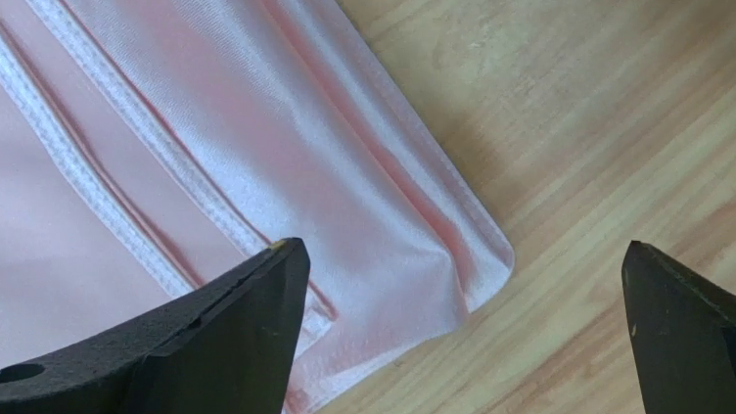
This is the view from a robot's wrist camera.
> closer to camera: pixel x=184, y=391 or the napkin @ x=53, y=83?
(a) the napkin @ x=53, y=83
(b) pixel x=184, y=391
b
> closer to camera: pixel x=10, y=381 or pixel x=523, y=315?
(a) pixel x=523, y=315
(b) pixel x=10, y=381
b
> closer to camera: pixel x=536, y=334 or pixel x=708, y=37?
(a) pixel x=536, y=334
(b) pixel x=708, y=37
b
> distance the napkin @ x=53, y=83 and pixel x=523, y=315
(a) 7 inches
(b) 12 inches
a
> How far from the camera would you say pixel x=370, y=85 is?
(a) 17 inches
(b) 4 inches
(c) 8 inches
c
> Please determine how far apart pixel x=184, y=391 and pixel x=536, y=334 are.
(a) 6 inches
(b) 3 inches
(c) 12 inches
a
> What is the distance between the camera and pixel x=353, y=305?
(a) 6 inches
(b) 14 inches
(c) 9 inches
c
